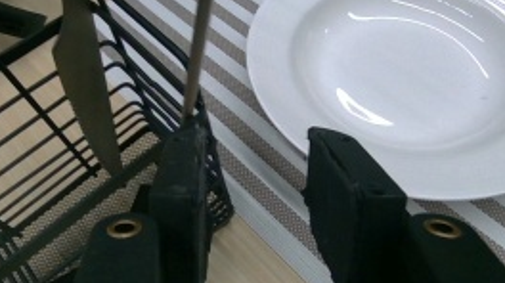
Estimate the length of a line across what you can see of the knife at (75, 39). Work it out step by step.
Physical span ~ 1.6 cm
Endpoints: (57, 43), (96, 36)
Span in the image = sqrt((96 - 57)**2 + (43 - 36)**2) = 40 px
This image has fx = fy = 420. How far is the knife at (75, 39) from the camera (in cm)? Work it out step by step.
Distance from the camera = focal length * physical span / span in the image = 420 * 1.6 / 40 = 16.8 cm
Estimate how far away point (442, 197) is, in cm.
21.2
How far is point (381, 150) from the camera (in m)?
0.25
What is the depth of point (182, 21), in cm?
35.0
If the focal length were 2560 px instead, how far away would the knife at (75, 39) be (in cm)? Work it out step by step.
Distance from the camera = focal length * physical span / span in the image = 2560 * 1.6 / 40 = 102.4 cm
